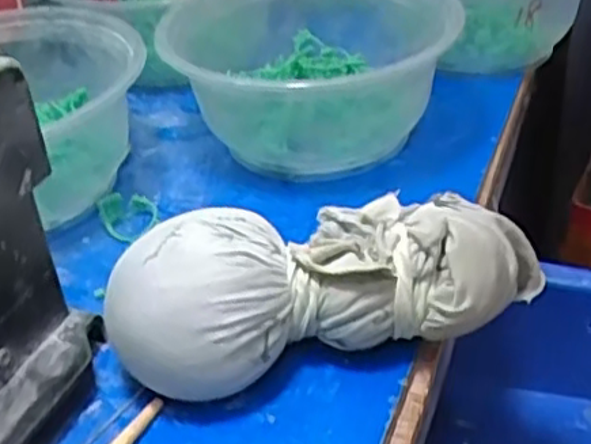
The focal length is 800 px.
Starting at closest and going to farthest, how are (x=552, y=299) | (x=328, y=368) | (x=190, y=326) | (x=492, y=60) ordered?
1. (x=190, y=326)
2. (x=328, y=368)
3. (x=552, y=299)
4. (x=492, y=60)

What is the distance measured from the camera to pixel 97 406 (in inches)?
10.32

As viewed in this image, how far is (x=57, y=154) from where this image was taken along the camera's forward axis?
335 mm

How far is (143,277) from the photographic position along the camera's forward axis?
244 millimetres

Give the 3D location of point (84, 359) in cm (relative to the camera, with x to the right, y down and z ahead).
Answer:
(-6.7, 4.4, 26.0)

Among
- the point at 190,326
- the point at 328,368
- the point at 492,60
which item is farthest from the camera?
the point at 492,60

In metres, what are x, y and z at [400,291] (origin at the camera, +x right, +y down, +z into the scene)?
(0.033, 0.022, 0.251)

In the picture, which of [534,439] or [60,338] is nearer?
[60,338]

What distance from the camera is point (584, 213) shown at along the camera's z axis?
622 millimetres

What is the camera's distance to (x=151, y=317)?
0.240 meters

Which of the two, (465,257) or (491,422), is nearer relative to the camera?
(465,257)

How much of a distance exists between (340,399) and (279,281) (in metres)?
0.042

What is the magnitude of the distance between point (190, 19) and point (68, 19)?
0.058 meters

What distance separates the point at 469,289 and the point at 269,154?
0.133 metres

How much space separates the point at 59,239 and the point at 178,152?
3.05 inches

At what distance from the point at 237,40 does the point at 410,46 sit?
0.093 metres

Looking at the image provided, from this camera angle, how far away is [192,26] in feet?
1.307

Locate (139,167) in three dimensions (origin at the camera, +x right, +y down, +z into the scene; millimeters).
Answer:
(-74, -26, 383)

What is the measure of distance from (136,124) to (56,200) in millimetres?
93

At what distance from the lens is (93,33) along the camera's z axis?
0.374 meters

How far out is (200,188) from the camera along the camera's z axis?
0.359 m

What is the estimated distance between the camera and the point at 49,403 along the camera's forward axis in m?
0.244

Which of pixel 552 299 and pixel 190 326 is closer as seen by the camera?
pixel 190 326
